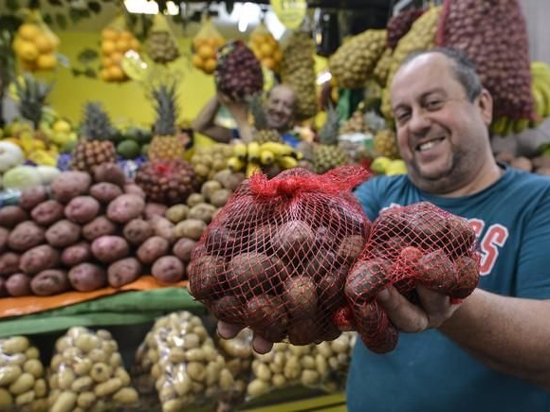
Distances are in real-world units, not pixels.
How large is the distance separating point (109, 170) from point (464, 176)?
6.27 feet

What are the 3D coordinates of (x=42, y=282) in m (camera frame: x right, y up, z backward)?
(-1.17, -0.39, -2.20)

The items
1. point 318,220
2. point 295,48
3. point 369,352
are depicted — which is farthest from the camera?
point 295,48

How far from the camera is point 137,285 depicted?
2276 millimetres

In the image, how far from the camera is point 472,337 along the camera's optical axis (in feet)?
3.50

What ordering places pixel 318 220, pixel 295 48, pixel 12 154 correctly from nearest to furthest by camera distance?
pixel 318 220 → pixel 12 154 → pixel 295 48

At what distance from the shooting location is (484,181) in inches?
65.9

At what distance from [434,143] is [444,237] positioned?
899mm

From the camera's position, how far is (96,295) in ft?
7.32

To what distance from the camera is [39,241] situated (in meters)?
2.32

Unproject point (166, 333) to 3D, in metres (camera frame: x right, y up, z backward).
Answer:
(-0.54, -0.64, -2.17)

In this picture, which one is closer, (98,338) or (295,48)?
(98,338)

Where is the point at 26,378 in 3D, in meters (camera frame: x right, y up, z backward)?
(-1.11, -0.77, -1.95)

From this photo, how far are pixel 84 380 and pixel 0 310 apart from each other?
22.6 inches

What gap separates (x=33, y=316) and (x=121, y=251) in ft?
1.65

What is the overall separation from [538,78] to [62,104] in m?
10.3

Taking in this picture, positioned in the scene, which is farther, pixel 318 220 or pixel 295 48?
pixel 295 48

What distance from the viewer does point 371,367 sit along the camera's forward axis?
1607mm

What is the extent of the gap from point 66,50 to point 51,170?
8.81 meters

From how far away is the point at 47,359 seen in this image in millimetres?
2250

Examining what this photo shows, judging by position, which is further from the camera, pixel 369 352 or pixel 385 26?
pixel 385 26

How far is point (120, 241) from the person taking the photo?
2.35m

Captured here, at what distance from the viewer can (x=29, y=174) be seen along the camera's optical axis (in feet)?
8.64
